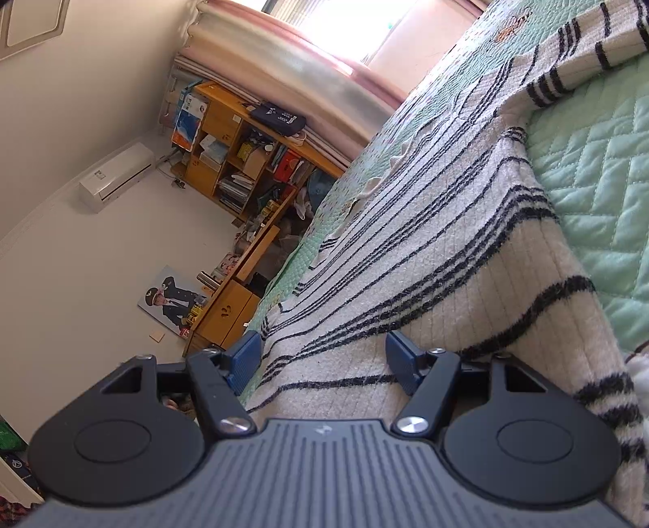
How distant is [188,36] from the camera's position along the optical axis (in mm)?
2050

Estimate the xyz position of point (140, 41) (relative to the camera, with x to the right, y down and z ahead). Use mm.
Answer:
(-1499, -1791, 1602)

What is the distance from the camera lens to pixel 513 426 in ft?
0.16

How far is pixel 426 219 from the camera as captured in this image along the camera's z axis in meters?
0.22

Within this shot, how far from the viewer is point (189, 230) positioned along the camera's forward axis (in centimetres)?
244.9

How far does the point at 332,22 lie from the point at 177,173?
2012mm

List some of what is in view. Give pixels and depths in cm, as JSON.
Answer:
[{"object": "striped sweater", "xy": [426, 252], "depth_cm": 18.4}]

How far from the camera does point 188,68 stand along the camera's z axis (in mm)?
2194

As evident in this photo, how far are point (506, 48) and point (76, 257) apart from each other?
2614mm

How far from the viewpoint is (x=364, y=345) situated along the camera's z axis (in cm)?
17.7

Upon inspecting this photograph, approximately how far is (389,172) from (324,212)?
2.873ft

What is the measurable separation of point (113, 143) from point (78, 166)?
1.470 feet

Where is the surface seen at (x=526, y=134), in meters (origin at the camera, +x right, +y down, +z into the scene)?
(0.136, -0.087, 0.158)

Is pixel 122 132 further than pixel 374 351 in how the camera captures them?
Yes

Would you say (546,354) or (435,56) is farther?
(435,56)

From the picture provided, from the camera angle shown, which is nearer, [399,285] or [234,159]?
[399,285]

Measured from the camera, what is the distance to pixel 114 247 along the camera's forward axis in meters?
1.97

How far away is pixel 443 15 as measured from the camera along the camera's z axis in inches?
60.46
